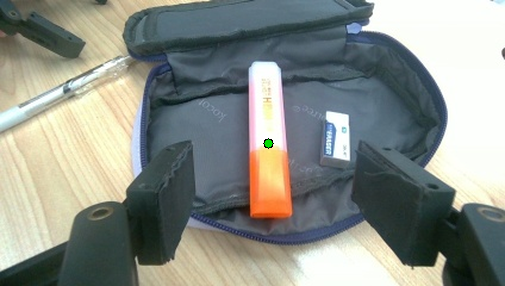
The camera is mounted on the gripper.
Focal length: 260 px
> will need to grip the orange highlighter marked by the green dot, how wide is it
0.023 metres
